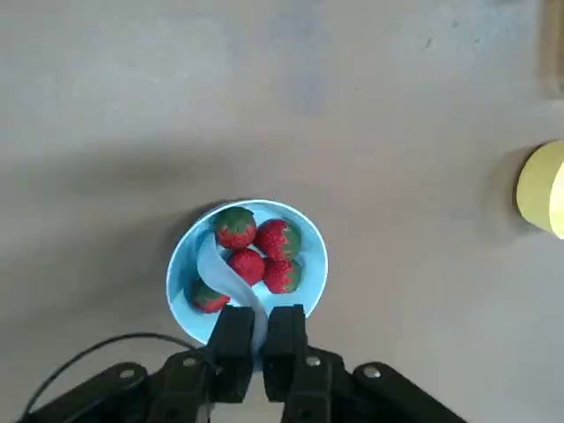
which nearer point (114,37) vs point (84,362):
point (114,37)
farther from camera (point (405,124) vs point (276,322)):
point (405,124)
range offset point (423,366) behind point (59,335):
16.8 centimetres
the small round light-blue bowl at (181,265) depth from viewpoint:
24.4 centimetres
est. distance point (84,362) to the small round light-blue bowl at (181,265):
11.7 centimetres
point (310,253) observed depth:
27.8 centimetres
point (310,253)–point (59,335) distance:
20.0 centimetres
